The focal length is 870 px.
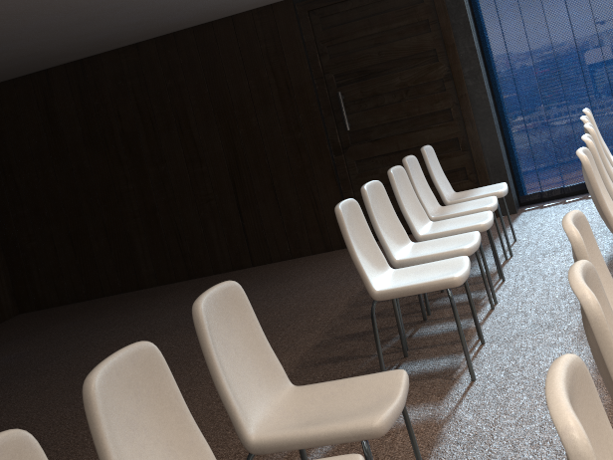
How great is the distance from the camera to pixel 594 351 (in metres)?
1.83

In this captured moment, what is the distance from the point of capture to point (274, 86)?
8.38 meters

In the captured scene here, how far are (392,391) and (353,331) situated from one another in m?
2.66

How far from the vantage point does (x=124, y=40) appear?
8328 mm

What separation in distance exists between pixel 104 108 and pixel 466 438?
6452 millimetres

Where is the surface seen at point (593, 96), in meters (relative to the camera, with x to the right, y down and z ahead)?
(2.60, -1.20, 7.70)

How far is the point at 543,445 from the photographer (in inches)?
128

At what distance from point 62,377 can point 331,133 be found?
3.36 metres

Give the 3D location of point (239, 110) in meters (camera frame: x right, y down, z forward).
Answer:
(-0.66, -1.18, 8.54)

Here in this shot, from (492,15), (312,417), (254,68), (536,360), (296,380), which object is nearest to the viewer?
(312,417)

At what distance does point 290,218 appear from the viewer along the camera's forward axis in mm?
8607

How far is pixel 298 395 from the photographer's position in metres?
3.01

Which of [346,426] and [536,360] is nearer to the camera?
[346,426]

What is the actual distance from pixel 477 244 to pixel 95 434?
9.94ft

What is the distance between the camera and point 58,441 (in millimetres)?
4894

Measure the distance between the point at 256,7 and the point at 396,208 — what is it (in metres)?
2.35

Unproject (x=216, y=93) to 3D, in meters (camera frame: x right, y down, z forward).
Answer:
(-0.89, -1.35, 8.58)

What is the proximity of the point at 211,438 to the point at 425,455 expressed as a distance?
123 centimetres

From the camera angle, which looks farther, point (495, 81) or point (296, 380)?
point (495, 81)

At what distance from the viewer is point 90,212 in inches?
366

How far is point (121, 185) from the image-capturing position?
29.9 feet

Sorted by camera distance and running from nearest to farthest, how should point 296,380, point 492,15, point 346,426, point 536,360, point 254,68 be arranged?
point 346,426
point 536,360
point 296,380
point 492,15
point 254,68

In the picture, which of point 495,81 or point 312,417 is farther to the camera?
point 495,81
